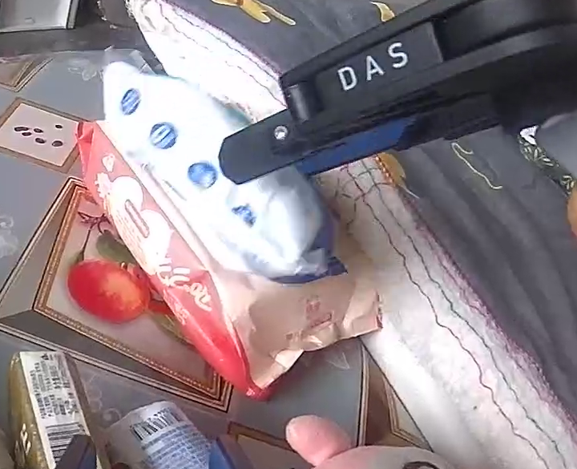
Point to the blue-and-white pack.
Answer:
[277,228]

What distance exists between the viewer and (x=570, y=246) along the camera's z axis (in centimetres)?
52.0

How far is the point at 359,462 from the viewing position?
0.234 meters

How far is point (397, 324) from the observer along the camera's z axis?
337 mm

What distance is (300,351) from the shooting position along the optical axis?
0.313 meters

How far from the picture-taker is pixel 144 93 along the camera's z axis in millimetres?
317

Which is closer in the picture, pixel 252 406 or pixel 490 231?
pixel 252 406

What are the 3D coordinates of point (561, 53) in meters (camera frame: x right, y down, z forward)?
(0.065, -0.043, 0.125)

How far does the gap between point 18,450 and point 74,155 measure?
9.61 inches

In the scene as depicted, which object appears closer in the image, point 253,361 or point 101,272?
point 253,361

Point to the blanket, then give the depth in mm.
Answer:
(510, 325), 344 mm

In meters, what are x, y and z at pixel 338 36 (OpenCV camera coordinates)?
(0.057, -0.200, 0.585)

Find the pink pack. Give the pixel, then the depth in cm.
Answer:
[213, 309], 29.6 cm

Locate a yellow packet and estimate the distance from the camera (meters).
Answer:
(49,405), 0.196 meters

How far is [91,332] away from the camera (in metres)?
0.299

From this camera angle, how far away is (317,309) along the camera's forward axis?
0.329m

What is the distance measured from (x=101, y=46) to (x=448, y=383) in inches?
56.70

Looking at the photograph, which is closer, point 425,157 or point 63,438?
point 63,438

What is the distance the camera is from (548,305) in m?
0.413

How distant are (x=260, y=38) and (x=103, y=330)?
283 millimetres

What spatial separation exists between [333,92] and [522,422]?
0.231m
